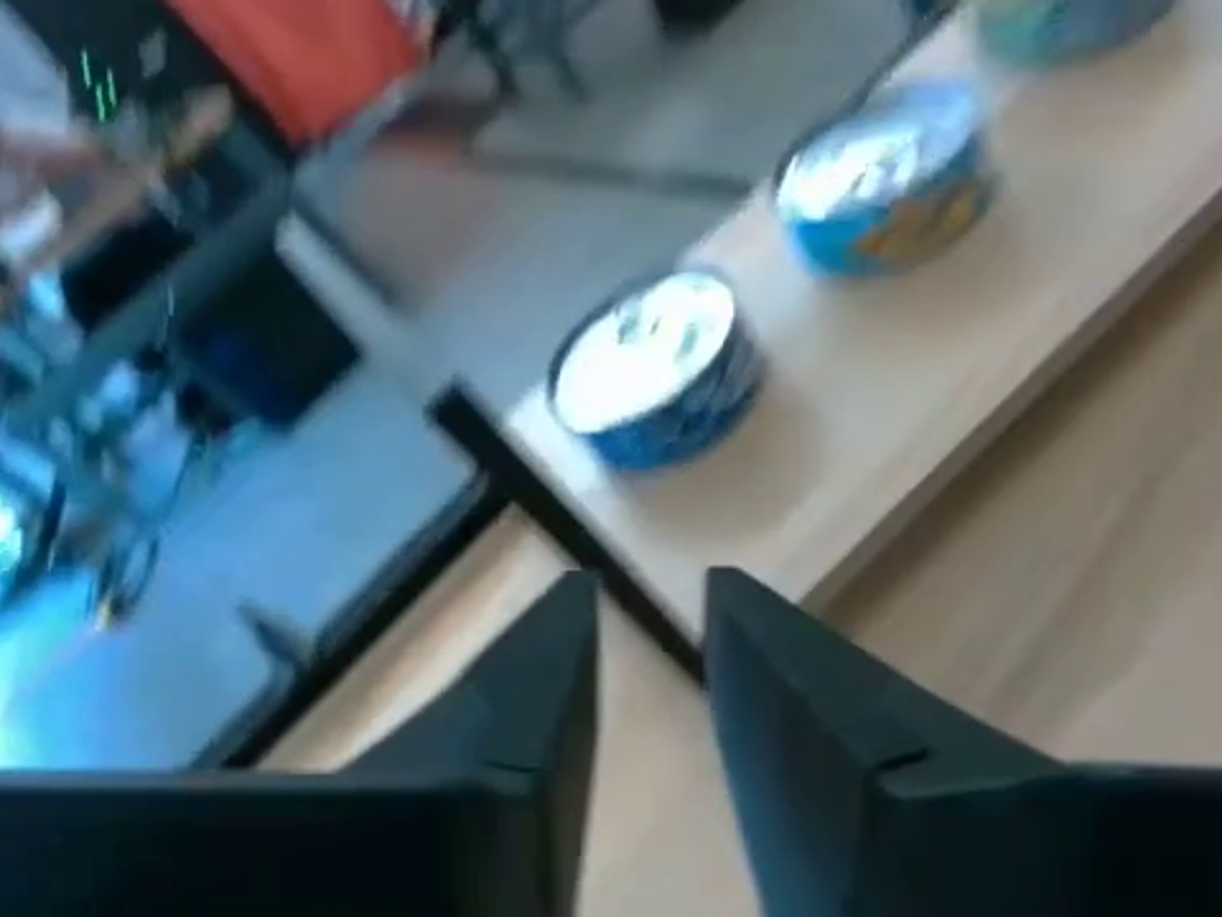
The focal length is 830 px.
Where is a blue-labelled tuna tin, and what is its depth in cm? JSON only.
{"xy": [658, 373], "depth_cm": 31.7}
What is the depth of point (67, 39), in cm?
315.2
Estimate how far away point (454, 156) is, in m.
3.728
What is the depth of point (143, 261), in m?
2.702
